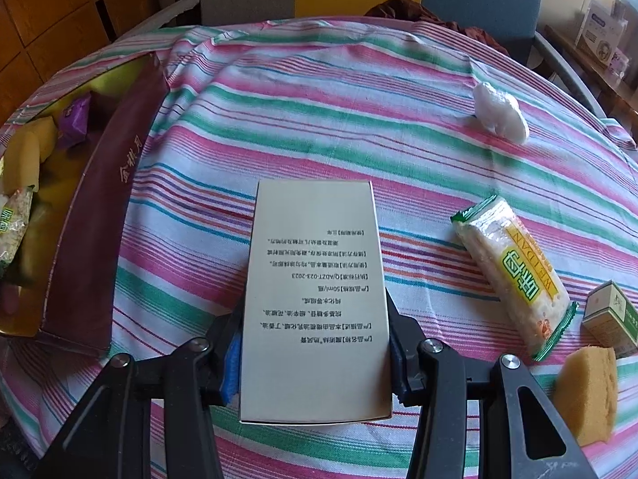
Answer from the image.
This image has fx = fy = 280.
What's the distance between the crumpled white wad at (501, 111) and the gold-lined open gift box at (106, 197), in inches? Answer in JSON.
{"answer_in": 12.2}
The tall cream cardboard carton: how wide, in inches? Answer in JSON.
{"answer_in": 2.0}
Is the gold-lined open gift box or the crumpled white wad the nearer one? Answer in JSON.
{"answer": "gold-lined open gift box"}
